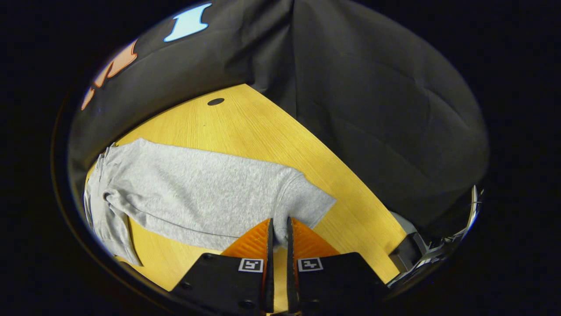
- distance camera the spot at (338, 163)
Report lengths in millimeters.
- approximately 209 mm
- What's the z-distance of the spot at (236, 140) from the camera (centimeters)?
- approximately 24.1 cm
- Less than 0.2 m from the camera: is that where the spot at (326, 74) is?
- nope
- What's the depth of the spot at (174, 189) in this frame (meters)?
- approximately 0.152 m
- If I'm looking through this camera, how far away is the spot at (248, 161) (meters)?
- approximately 0.198 m
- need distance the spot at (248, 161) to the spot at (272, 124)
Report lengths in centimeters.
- approximately 11.3 cm
